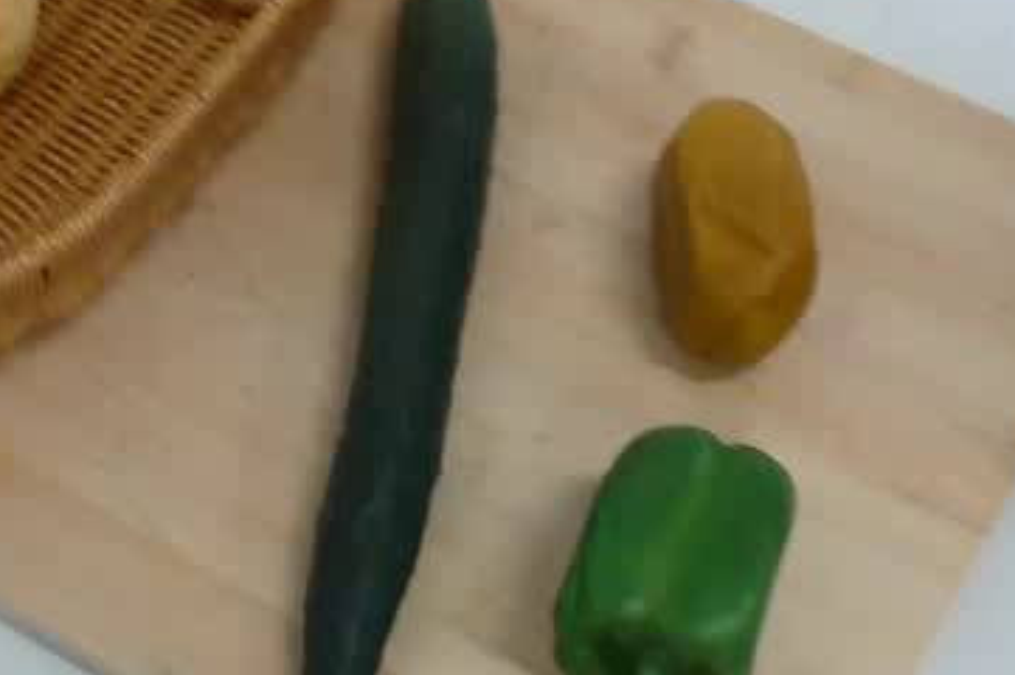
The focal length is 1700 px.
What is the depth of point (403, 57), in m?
0.630
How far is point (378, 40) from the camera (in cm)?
67.0
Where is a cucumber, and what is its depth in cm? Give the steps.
Position in the image: (448, 63)
Endpoints: (355, 381), (452, 397)
Size in pixels = sqrt((452 - 355)**2 + (397 - 381)**2) = 98 px
Real size ~ 3.3 cm
Depth = focal length * real size / size in pixels = 1700 * 3.3 / 98 = 57.2 cm
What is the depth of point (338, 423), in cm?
59.9
